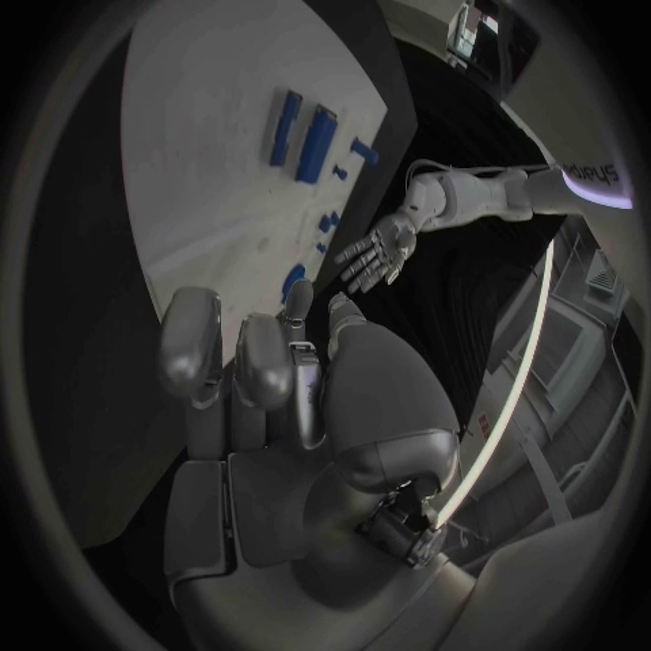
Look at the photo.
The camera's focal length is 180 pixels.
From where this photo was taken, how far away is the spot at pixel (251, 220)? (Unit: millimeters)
170 mm
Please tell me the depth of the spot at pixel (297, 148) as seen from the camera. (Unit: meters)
0.151 m
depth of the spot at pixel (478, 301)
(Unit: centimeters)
97.7 cm
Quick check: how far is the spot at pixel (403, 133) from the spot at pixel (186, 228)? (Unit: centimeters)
60.1 cm
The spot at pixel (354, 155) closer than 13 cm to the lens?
no
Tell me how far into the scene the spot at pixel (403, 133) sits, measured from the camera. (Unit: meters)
0.397 m
